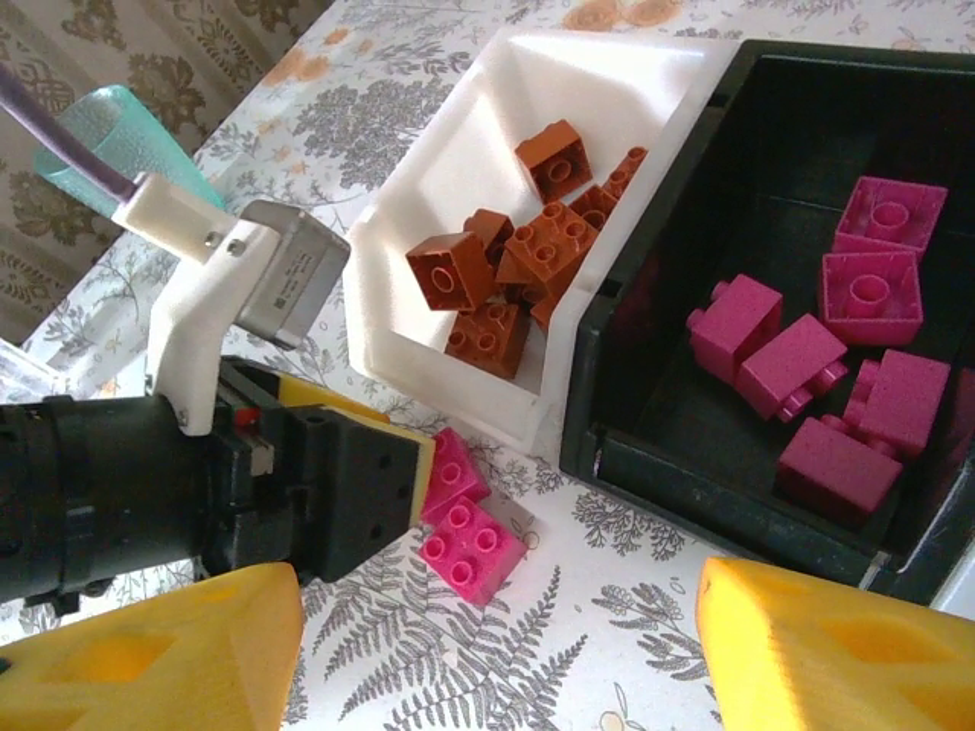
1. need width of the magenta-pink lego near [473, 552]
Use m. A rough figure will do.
about 0.03 m
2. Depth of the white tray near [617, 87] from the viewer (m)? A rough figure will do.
about 0.28 m
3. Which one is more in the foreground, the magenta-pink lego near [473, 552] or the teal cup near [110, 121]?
the magenta-pink lego
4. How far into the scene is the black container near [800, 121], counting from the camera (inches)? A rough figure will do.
about 9 in
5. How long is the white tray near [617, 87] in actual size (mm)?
about 182 mm
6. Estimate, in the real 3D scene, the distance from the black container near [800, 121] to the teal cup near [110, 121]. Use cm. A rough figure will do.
about 42 cm
